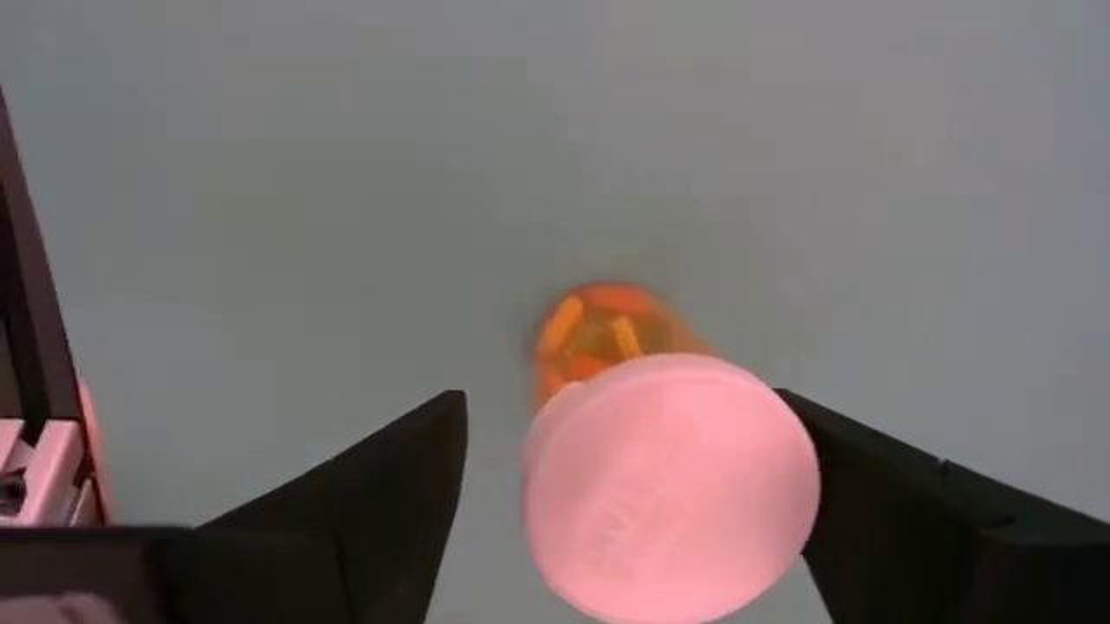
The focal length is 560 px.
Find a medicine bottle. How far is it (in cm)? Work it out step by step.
Position in the image: (668, 477)
Edge pixels: (522, 454), (814, 454)
Size in the image = 814 - 522 = 292 px
Physical size ≈ 4.2 cm
Distance from the camera = focal length × physical size / size in the image = 560 × 4.2 / 292 = 8.1 cm
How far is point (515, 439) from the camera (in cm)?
15.2
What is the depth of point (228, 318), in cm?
13.4
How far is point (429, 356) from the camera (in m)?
0.14
